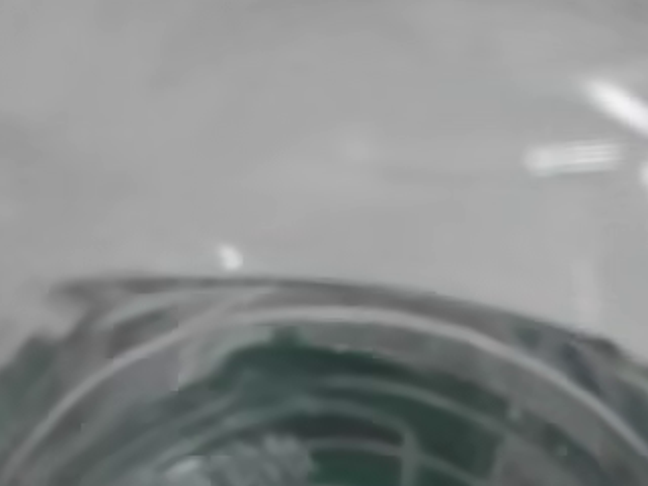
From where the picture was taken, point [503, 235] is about 285 millimeters away.
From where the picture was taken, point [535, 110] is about 358 millimeters away.
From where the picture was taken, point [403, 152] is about 324 millimeters away.
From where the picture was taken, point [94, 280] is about 244 millimeters away.
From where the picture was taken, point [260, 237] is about 275 millimeters away.
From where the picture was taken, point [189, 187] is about 296 millimeters away.
